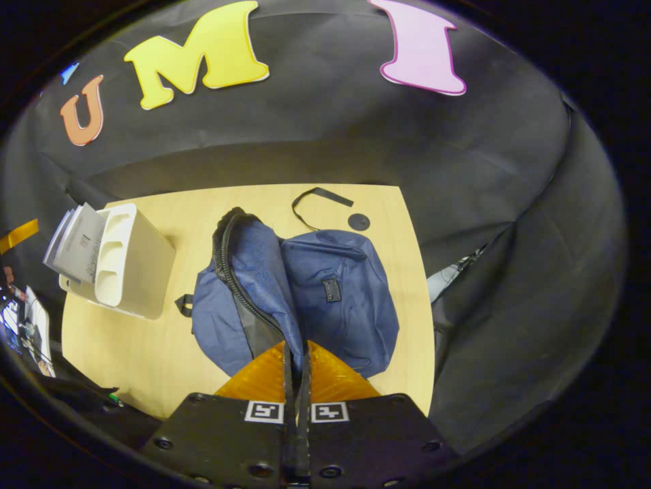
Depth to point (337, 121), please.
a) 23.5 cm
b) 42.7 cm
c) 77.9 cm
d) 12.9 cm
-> b) 42.7 cm
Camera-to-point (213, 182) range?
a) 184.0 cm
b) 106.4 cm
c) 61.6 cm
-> c) 61.6 cm
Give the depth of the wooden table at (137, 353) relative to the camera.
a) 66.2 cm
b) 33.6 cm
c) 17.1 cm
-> b) 33.6 cm
